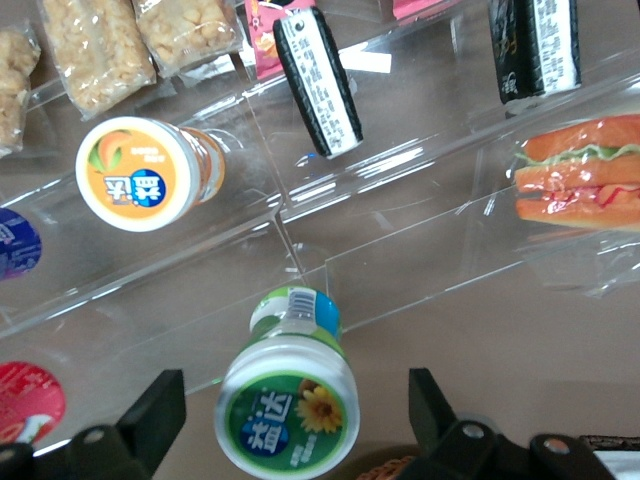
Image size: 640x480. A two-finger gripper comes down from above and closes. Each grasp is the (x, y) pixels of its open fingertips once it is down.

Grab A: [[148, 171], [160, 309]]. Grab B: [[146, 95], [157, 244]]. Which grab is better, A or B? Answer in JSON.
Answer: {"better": "B", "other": "finger_hits_object"}

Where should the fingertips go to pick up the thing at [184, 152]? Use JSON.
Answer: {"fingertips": [[144, 100], [172, 240]]}

